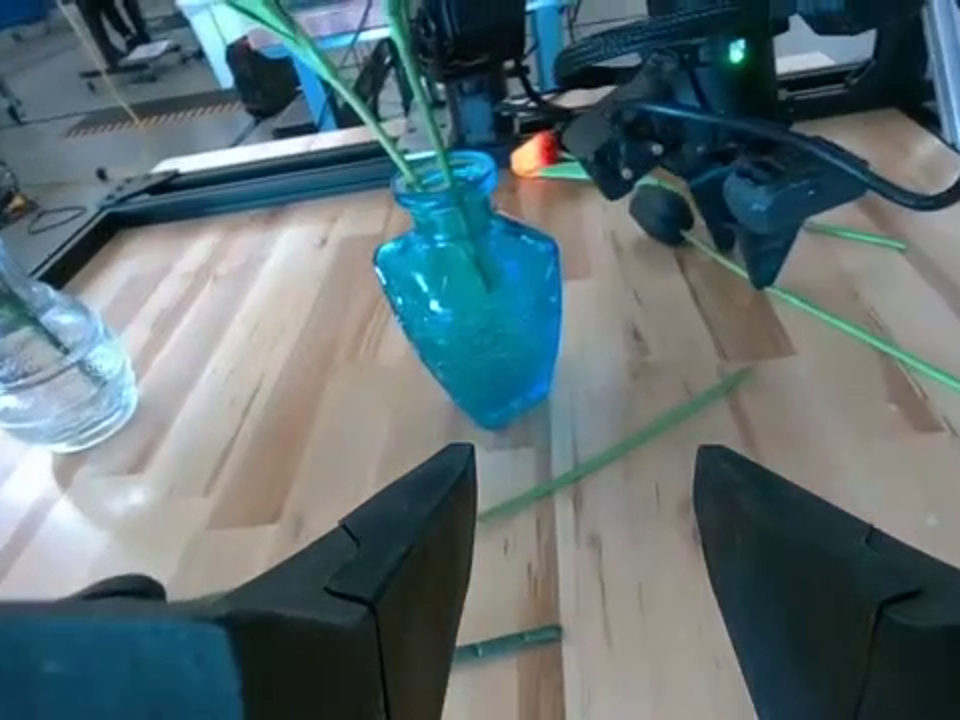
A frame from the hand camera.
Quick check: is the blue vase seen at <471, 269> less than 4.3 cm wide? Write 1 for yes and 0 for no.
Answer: 0
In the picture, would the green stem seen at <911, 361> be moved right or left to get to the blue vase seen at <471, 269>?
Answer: Left.
